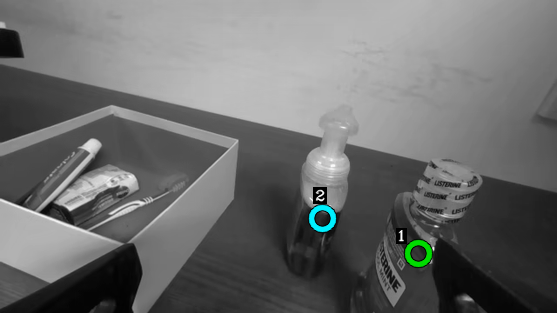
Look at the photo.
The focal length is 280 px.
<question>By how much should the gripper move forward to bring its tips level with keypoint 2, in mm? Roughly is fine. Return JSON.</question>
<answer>{"answer_mm": 138}</answer>
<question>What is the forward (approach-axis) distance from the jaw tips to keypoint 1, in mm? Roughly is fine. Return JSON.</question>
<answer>{"answer_mm": 65}</answer>
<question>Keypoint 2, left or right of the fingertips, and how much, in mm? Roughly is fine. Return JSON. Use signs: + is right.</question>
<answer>{"right_mm": 41}</answer>
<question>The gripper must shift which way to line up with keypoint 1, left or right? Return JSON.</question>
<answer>{"answer": "right"}</answer>
